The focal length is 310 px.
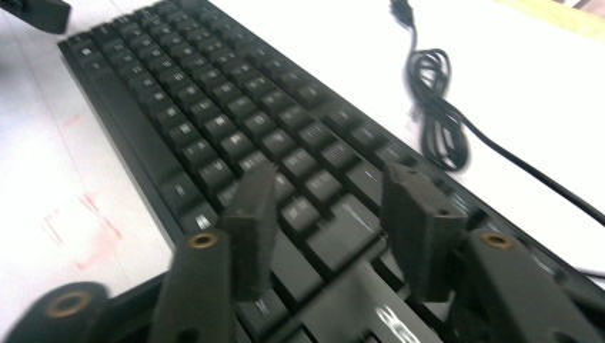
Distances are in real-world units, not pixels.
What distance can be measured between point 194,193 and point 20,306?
9.4 cm

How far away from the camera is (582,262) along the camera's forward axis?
0.502 ft

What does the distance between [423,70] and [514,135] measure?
7.9 centimetres

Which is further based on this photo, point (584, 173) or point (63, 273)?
point (584, 173)

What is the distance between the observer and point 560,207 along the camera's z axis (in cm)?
17.1

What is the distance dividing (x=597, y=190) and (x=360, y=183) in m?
0.14

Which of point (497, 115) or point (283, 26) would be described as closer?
point (497, 115)

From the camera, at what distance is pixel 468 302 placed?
0.07 metres

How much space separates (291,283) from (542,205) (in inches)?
5.83

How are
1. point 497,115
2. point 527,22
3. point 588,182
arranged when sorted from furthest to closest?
point 527,22, point 497,115, point 588,182

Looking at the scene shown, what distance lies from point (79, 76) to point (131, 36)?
0.05 metres

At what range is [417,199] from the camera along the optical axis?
0.08 m

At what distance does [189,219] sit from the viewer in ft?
0.49

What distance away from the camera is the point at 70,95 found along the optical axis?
235 millimetres

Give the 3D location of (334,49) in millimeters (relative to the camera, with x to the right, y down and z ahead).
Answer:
(28, -103, 264)

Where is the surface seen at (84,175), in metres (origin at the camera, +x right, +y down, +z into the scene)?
(-0.134, 0.003, 0.190)

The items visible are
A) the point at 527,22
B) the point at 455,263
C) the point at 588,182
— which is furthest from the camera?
the point at 527,22

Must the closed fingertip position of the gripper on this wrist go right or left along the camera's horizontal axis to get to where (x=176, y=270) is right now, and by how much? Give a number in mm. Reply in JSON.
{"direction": "left", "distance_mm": 34}

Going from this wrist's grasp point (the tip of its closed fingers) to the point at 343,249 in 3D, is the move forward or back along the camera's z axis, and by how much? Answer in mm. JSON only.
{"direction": "forward", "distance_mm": 24}

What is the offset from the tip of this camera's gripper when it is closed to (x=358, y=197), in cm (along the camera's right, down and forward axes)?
(2.0, 0.7, 4.3)

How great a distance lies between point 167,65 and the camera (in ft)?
0.72

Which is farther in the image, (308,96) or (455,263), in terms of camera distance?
(308,96)

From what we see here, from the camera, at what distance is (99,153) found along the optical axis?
0.20m

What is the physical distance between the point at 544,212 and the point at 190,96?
21.9cm

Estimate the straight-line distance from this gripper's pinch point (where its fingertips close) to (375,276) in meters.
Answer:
0.05

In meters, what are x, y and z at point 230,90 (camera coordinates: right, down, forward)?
(-0.046, -0.052, 0.201)

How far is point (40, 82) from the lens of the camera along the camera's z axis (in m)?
0.24
